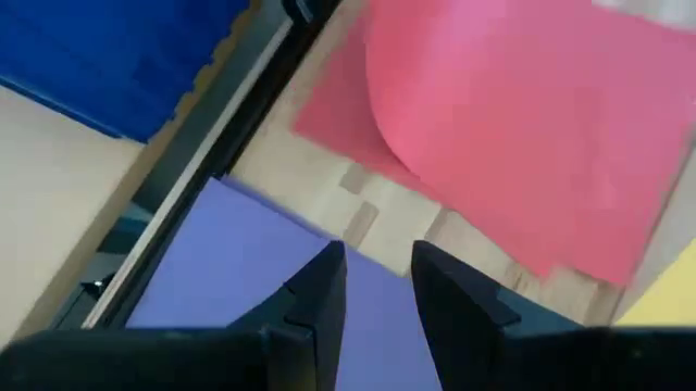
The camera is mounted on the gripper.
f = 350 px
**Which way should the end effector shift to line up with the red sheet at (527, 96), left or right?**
From what I can see, right.

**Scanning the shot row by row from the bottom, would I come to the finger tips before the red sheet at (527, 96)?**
Yes.

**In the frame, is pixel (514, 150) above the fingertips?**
Yes.

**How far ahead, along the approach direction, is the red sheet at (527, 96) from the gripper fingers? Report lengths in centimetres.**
22.7cm in the pointing direction.

